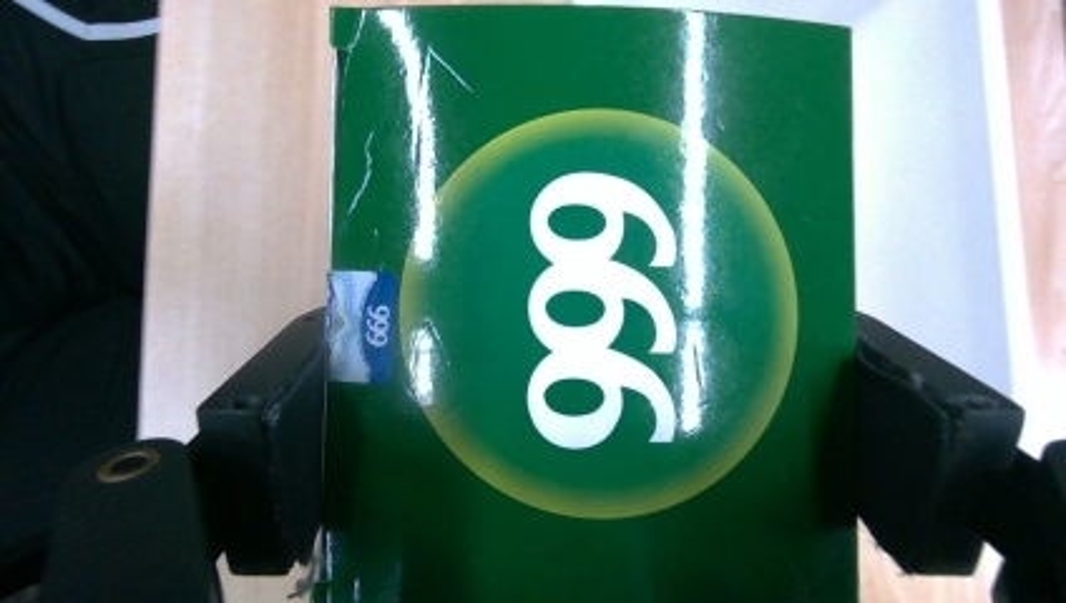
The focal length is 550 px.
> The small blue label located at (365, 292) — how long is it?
1.6 centimetres
